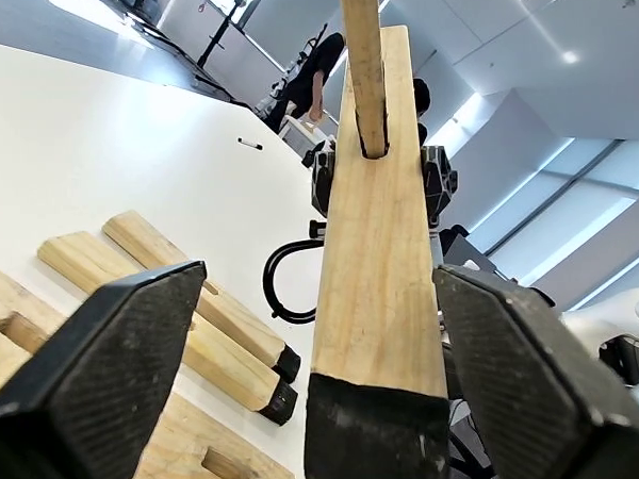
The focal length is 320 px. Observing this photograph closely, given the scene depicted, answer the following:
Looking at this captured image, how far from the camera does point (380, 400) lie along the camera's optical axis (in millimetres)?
89

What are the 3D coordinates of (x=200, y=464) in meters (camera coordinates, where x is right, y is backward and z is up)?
(-0.073, -0.195, -0.140)

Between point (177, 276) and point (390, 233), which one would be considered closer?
point (177, 276)

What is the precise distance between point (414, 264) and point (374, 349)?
0.097 ft

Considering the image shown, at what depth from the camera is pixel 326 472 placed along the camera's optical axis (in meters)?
0.082

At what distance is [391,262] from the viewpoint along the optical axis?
4.05 inches

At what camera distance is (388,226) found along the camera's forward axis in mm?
123

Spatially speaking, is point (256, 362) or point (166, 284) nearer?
point (166, 284)

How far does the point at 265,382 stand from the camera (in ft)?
0.956

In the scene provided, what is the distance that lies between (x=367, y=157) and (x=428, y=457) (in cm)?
10.3

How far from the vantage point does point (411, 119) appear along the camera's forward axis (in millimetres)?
146

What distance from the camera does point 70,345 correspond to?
0.054m

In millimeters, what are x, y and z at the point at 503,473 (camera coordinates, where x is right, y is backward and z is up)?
(36, -59, -45)

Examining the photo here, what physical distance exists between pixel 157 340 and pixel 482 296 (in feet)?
0.239

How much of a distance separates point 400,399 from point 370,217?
66 mm

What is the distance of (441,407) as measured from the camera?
86mm

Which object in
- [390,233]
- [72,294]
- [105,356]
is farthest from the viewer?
[72,294]

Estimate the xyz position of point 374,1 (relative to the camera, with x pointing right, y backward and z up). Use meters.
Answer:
(0.016, -0.100, 0.071)

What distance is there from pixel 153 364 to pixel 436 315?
0.242ft

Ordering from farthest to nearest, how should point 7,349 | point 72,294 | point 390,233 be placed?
1. point 72,294
2. point 7,349
3. point 390,233

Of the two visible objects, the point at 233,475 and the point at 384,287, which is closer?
the point at 384,287

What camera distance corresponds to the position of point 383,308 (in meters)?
0.096

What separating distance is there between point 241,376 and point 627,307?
40.5cm
